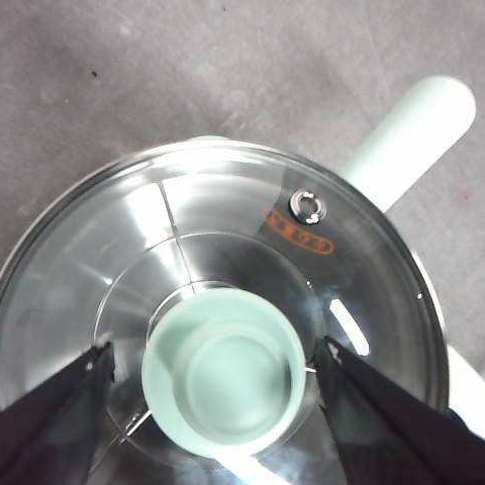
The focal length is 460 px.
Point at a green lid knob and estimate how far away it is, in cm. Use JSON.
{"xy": [223, 369], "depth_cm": 11.3}
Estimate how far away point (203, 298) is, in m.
0.128
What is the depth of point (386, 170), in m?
0.197
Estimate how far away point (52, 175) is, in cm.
30.7
